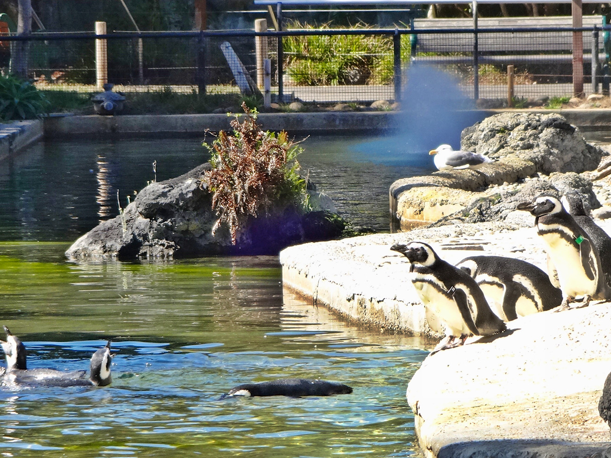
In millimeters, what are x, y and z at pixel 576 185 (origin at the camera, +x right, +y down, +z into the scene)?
(2897, -465, 28845)

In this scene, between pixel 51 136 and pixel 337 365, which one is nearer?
pixel 337 365

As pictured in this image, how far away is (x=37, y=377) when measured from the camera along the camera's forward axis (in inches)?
651

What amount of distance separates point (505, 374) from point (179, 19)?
5443 cm

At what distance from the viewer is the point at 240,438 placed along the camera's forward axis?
14304 millimetres

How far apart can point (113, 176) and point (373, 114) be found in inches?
480

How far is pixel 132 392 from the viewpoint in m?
16.5

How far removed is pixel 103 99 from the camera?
52853mm

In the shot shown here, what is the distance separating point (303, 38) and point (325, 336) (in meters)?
37.7

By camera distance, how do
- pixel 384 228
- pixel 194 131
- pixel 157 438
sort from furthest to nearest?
pixel 194 131
pixel 384 228
pixel 157 438

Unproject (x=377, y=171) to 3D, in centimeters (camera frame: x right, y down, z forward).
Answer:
(109, -87, 4102)

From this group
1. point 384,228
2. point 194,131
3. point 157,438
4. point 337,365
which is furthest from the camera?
point 194,131

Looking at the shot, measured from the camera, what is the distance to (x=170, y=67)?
2319 inches

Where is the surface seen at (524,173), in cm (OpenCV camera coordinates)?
(287, -72, 3546)

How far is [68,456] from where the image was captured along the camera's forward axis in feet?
44.7

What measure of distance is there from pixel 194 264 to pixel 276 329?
268 inches

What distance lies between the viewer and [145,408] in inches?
617

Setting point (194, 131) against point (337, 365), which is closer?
point (337, 365)

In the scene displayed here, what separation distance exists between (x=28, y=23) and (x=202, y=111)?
28.4 feet

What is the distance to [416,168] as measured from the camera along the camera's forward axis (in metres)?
42.0

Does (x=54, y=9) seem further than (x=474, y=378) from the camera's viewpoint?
Yes

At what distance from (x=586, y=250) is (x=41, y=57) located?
43.9 meters

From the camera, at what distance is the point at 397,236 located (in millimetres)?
24832
